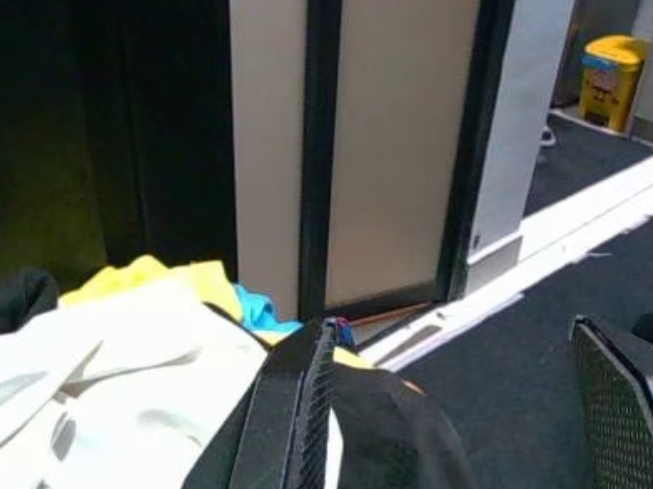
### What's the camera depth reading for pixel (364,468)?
Roughly 0.296 m

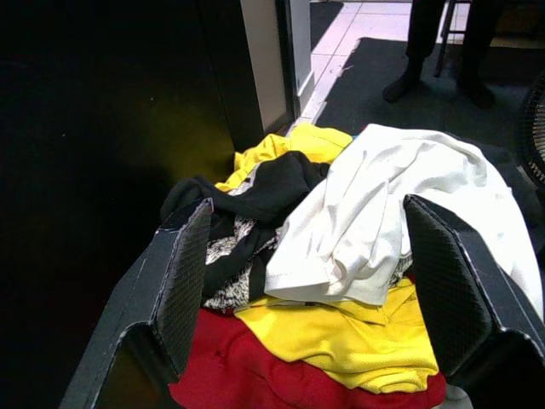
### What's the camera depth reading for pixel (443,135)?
Roughly 0.308 m

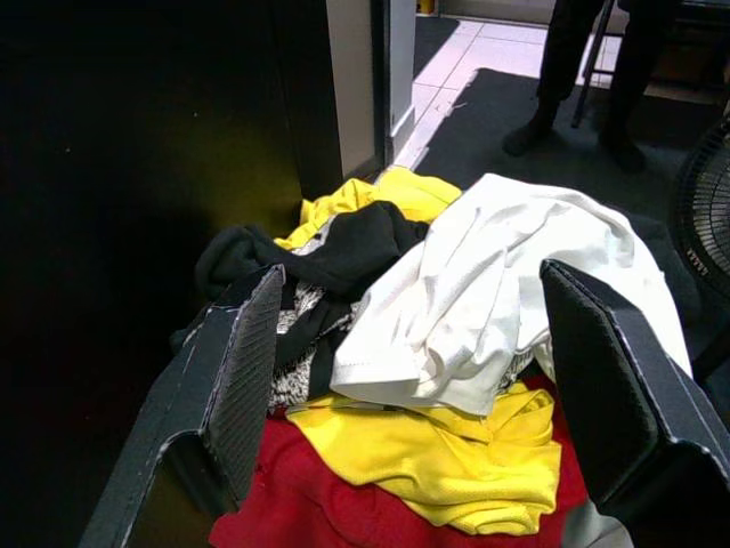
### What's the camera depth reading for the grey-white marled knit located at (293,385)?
Roughly 0.295 m

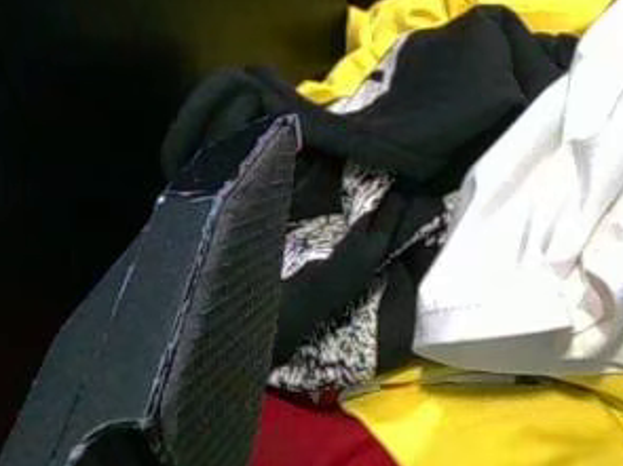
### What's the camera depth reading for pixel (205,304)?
Roughly 0.083 m

